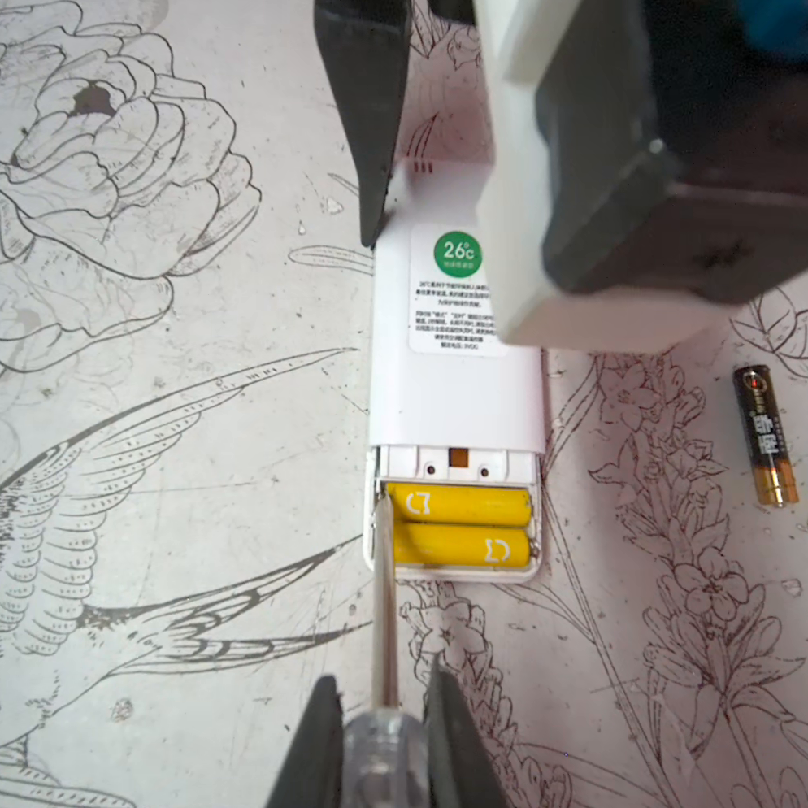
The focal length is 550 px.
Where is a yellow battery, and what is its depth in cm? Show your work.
Location: (429, 504)
Opposite edges: (392, 501), (531, 509)
Apparent span = √((531 − 392)² + (509 − 501)²) = 139 px
Physical span ≈ 4.0 cm
Depth = focal length × physical span / apparent span = 550 × 4.0 / 139 = 15.8 cm
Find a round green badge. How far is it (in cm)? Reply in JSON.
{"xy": [456, 250], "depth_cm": 17.5}
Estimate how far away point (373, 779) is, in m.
0.07
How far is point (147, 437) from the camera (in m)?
0.17
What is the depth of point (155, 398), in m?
0.18
